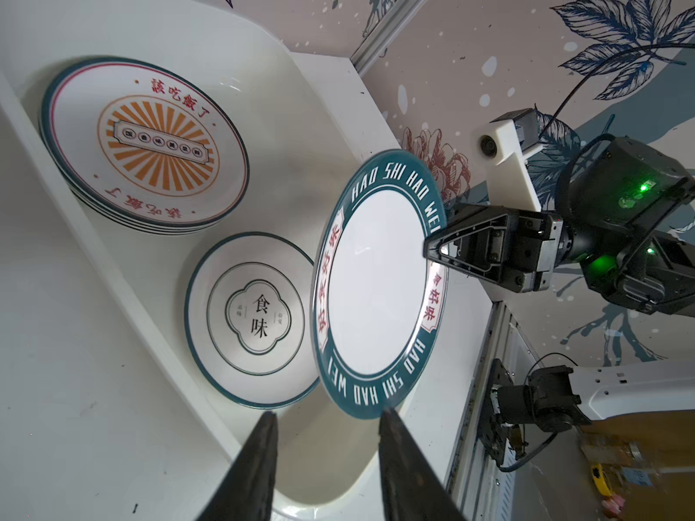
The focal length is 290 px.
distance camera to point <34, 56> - 223 millimeters.
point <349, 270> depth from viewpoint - 196 millimeters.
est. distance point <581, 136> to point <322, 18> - 567 millimeters.
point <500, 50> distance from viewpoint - 629 millimeters.
